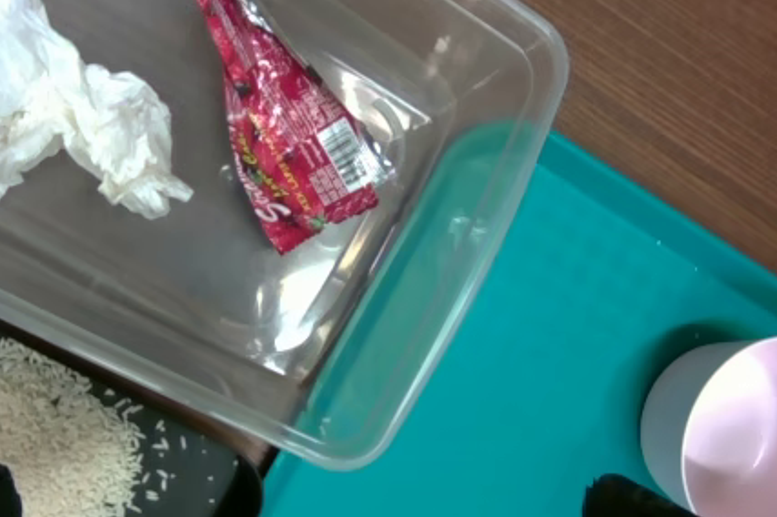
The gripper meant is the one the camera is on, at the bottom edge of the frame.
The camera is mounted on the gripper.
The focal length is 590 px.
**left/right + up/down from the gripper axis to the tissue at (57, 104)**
left by 10.1cm, up by 3.4cm

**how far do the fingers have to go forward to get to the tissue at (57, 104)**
approximately 18.0cm

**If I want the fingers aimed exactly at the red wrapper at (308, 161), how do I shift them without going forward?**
right by 0.3cm, up by 0.3cm

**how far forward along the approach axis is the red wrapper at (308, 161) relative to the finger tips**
approximately 21.1cm

